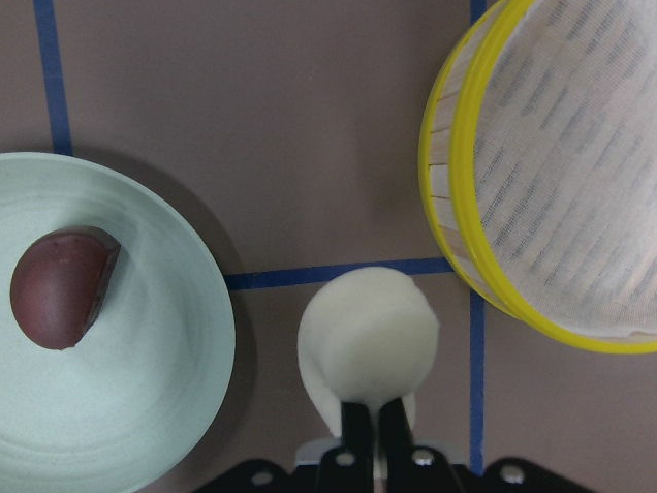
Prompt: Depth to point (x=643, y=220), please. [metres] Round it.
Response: 0.28

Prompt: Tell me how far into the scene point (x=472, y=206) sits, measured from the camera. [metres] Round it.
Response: 0.23

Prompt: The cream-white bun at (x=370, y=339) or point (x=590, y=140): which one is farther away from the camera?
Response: point (x=590, y=140)

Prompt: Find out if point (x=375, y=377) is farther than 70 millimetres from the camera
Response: Yes.

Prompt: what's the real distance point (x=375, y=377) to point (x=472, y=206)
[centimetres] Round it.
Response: 11

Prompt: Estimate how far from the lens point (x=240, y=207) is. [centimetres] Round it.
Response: 28

